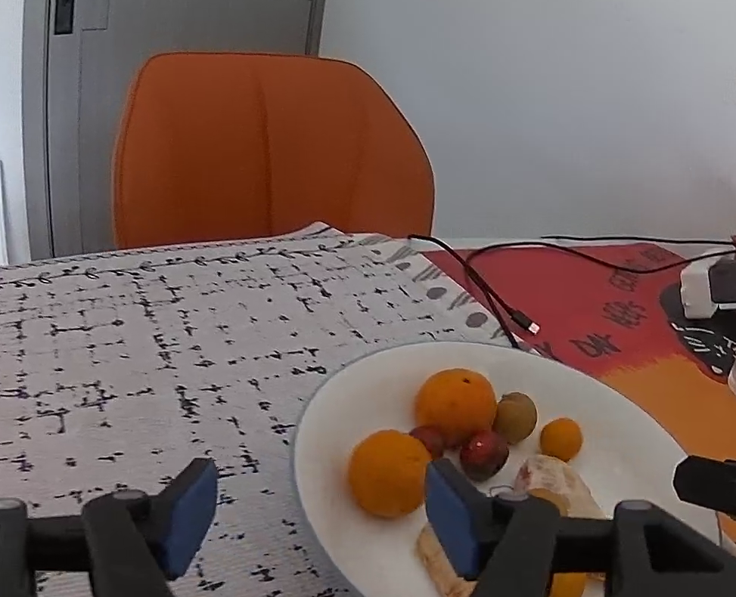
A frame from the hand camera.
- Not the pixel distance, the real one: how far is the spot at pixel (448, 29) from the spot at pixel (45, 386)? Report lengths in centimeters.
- 115.5 centimeters
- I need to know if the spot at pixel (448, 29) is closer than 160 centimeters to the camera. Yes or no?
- yes
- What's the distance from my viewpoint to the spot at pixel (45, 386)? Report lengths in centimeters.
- 27.6 centimeters
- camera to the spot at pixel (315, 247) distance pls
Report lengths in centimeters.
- 50.5 centimeters
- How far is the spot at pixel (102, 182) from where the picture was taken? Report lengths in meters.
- 1.483 meters
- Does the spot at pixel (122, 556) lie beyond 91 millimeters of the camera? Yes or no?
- no
